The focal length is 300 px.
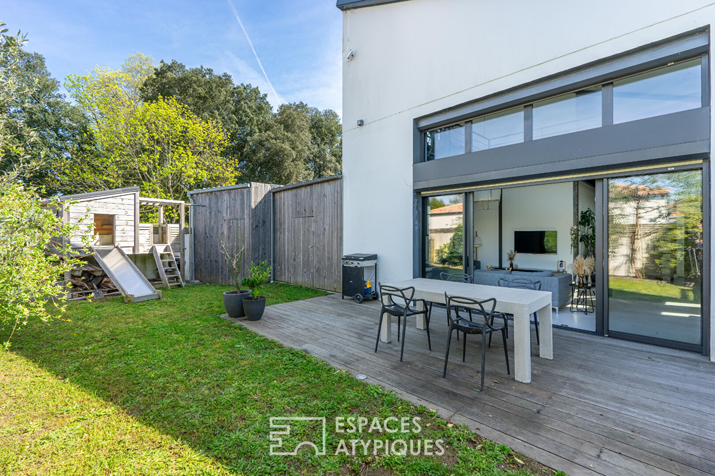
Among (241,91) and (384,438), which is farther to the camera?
(241,91)

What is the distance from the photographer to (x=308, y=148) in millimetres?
18578

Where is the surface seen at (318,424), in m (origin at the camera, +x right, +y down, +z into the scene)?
(-0.29, 1.40, 2.26)

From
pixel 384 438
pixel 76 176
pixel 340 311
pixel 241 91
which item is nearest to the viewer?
pixel 384 438

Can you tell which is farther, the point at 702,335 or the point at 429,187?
the point at 429,187

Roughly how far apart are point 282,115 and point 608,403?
18.4m

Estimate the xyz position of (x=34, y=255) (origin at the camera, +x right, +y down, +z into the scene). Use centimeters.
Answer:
(-375, 21, 349)

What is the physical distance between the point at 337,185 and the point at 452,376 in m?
5.47

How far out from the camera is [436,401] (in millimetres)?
2582

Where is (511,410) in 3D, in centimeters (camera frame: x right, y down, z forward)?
(125, 140, 244)

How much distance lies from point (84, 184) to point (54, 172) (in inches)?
43.1

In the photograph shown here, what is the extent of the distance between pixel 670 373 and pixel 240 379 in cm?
433

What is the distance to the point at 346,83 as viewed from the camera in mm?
7387

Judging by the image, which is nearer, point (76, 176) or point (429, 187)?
point (429, 187)

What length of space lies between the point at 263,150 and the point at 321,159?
4.16 metres

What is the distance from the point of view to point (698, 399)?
2572 mm

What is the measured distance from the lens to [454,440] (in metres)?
2.07

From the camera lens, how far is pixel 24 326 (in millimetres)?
4598

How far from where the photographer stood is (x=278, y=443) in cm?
206

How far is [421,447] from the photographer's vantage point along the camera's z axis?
2031 millimetres

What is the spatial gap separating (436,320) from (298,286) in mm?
4426

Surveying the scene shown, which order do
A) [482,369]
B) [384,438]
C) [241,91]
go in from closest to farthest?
1. [384,438]
2. [482,369]
3. [241,91]

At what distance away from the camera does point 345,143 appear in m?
7.48
